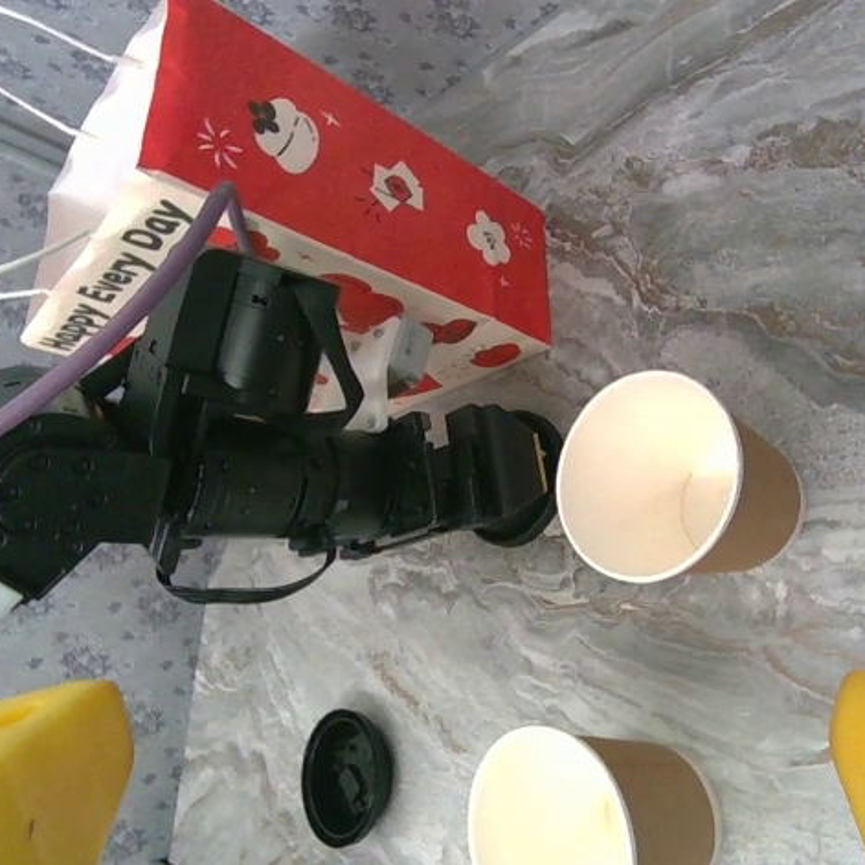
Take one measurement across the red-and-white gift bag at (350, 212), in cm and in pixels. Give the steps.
True size ≈ 31.0 cm
Endpoints: (66, 165), (542, 244)
Size in pixels = √((542 − 66)² + (244 − 165)²) = 483 px
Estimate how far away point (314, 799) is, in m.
0.520
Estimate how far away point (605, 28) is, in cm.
50.7
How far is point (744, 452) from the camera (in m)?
0.270
